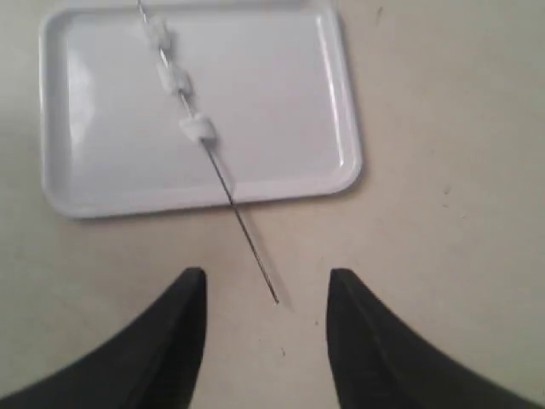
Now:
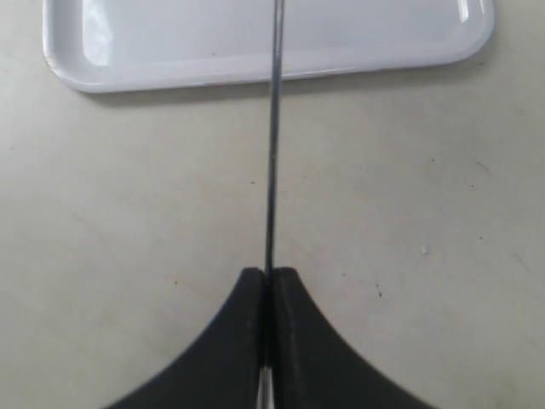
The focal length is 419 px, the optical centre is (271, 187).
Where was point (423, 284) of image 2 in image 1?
[311, 347]
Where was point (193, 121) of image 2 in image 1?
[154, 235]
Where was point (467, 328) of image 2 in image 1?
hidden
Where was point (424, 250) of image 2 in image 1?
[312, 324]
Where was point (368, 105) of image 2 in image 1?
[276, 221]
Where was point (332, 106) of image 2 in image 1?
[252, 222]
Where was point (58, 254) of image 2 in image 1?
[58, 336]
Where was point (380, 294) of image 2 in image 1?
[283, 353]
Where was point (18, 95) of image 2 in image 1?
[25, 219]
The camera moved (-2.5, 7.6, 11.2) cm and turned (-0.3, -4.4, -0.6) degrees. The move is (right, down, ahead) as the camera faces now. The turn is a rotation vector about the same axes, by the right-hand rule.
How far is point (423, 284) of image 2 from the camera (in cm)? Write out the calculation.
Match in image 1: (311, 347)
Lens distortion: small
Without the rotation = (311, 347) rotated by (0.3, 4.4, 0.6) degrees = (342, 347)
Disparity in x = 342 − 423 = -81 px
Pixels from centre = 342 − 271 = 71 px
Depth = (focal length × move right − pixels from centre × move ahead) / disparity = (419 × (-2.5) − 71 × 11.2) / (-81) = (-1047.5 − 795.2) / (-81) = -1842.7 / (-81) = 22.7 cm
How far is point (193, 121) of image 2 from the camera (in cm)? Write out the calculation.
Match in image 1: (154, 235)
Lens distortion: small
Without the rotation = (154, 235) rotated by (0.3, 4.4, 0.6) degrees = (188, 231)
Disparity in y = 231 − 121 = 110 px
Pixels from centre = 231 − 187 = 44 px
Depth = (focal length × move down − pixels from centre × move ahead) / disparity = (419 × 7.6 − 44 × 11.2) / 110 = (3184.4 − 492.8) / 110 = 2691.6 / 110 = 24.5 cm
